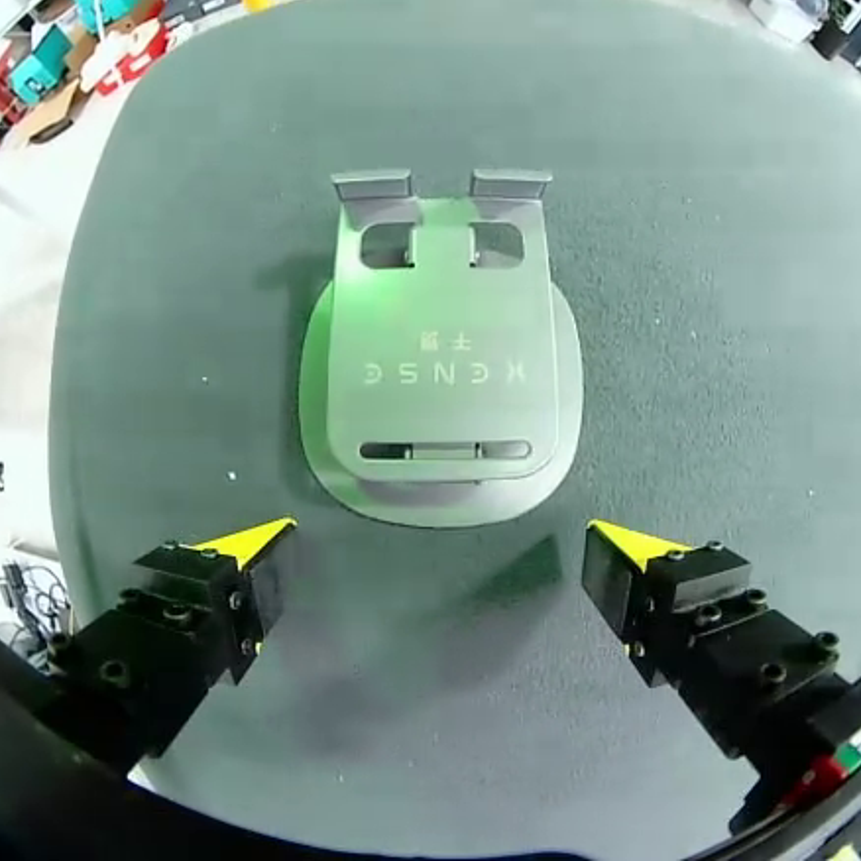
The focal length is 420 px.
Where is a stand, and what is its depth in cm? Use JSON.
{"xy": [437, 360], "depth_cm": 10.3}
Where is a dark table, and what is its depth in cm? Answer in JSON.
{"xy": [757, 311], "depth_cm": 12.6}
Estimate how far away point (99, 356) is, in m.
0.122
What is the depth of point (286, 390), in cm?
12.1
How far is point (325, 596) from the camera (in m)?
0.112
